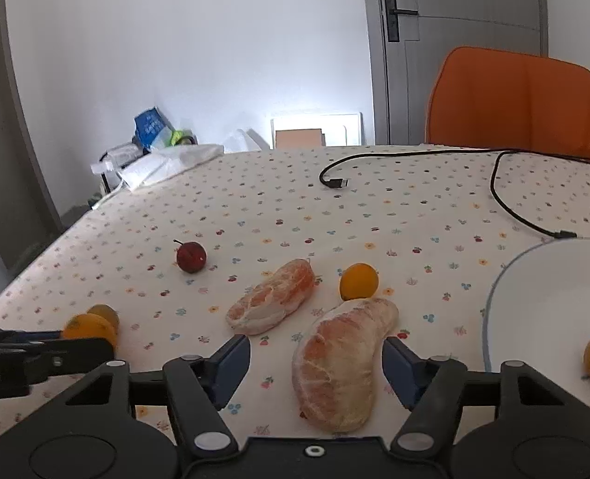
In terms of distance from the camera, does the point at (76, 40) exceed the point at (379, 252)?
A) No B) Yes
B
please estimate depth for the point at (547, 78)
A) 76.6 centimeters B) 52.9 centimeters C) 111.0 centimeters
B
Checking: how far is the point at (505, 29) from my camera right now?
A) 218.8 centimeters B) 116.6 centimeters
B
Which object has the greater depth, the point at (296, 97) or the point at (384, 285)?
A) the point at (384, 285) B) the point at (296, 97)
B
